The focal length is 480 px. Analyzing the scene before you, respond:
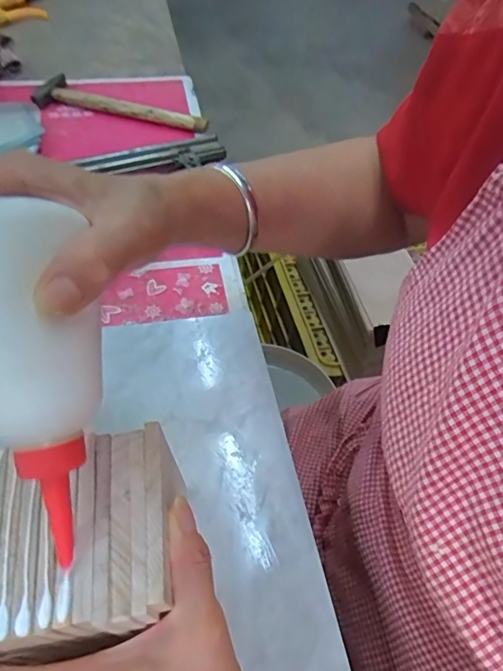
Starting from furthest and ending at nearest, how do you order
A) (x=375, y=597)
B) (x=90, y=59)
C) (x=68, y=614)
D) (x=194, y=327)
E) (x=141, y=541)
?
(x=90, y=59) → (x=194, y=327) → (x=375, y=597) → (x=141, y=541) → (x=68, y=614)

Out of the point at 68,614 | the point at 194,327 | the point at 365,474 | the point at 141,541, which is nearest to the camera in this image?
the point at 68,614

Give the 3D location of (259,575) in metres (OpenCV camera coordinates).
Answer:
(0.005, 0.160, 0.319)

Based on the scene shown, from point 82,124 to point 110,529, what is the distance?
607 mm

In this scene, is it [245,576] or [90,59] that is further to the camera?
[90,59]

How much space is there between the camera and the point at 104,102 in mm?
675

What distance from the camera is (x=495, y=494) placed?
0.19m

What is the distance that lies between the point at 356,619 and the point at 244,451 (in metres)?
0.15

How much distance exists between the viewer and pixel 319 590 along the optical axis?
0.32 meters

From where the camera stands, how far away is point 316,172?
1.070ft

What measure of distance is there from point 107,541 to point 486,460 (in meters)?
0.17

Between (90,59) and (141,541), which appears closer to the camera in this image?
(141,541)

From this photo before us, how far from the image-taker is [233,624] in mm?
302

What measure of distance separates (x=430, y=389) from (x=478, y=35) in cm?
17.4

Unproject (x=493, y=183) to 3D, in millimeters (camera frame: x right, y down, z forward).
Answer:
(104, -65, 206)

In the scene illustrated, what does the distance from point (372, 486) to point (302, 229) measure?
0.21 meters

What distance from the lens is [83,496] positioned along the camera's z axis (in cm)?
23.3

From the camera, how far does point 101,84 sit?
0.74 metres

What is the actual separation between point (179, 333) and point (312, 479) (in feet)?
0.60

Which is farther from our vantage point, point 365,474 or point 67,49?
point 67,49

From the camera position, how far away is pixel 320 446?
1.514ft

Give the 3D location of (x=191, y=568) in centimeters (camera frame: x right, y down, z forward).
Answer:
(-2.9, 11.4, 23.4)

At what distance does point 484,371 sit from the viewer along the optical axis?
0.633 ft
